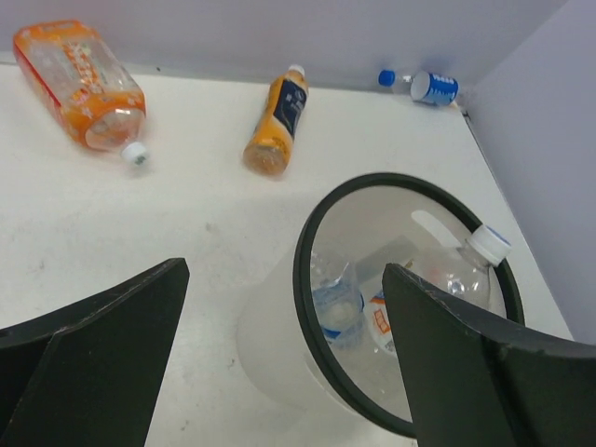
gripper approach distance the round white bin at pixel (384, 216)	5.6 in.
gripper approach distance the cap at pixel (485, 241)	3.7 in.
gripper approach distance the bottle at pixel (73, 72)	12.5 in.
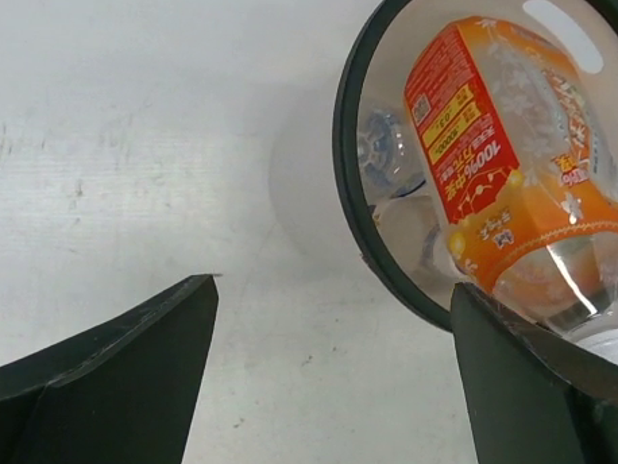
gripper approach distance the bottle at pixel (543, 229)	2.3 in.
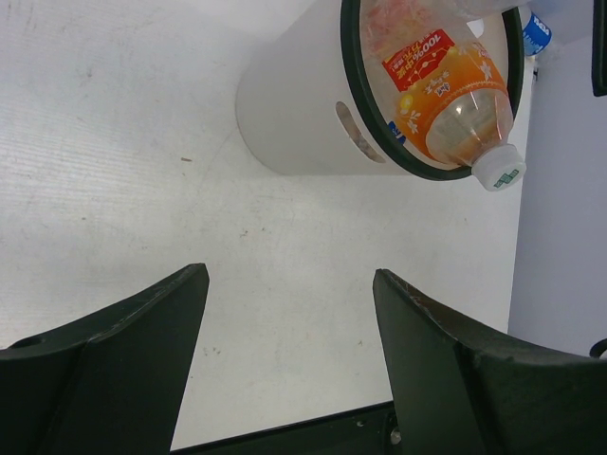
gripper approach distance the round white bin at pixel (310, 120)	7.3 in.
